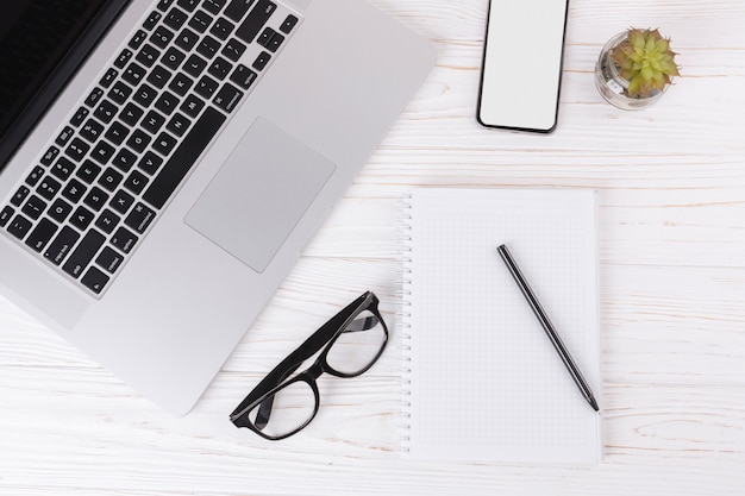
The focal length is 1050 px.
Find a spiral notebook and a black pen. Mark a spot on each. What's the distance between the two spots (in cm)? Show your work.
Spiral notebook: pixel (498, 328), depth ≈ 82.1 cm
Black pen: pixel (548, 326), depth ≈ 81.0 cm
Gap across the image ≈ 3.7 cm
Depth gap = 82.1 - 81.0 = 1.1 cm
Total distance = sqrt(gap across the image^2 + depth gap^2) = sqrt(3.7^2 + 1.1^2) = 3.9 cm
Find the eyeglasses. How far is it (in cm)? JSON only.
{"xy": [301, 388], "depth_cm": 83.9}
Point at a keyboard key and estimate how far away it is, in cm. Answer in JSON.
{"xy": [183, 158], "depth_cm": 81.9}
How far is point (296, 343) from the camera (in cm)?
83.8
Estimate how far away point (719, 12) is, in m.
0.84
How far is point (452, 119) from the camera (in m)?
0.85
